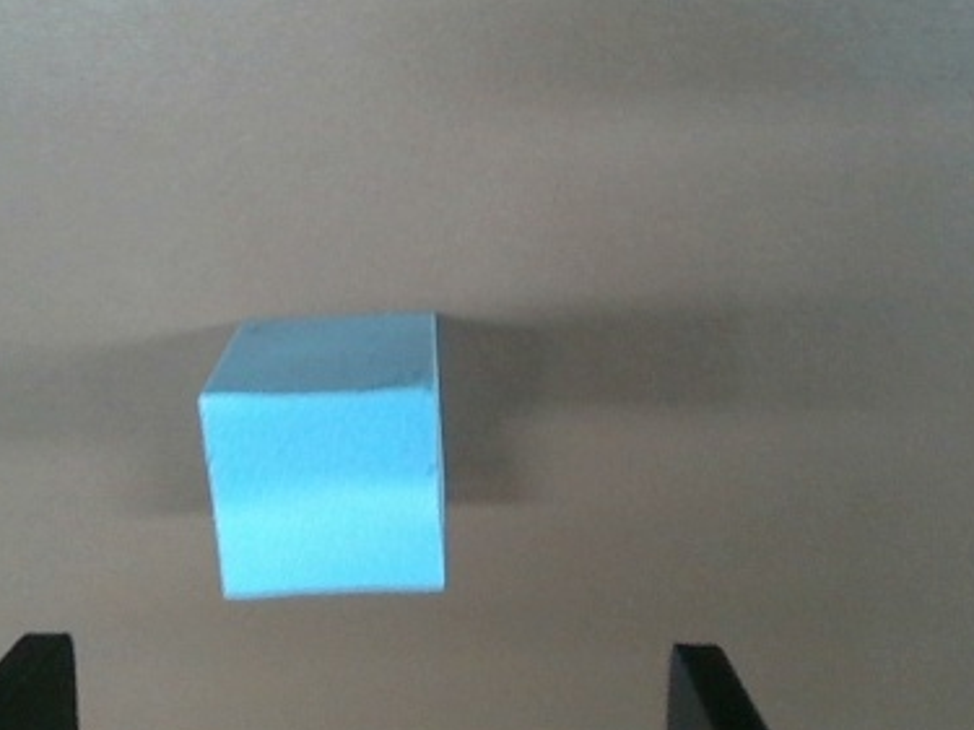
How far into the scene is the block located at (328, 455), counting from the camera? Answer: Around 25.3cm
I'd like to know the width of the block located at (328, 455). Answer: Around 5.9cm
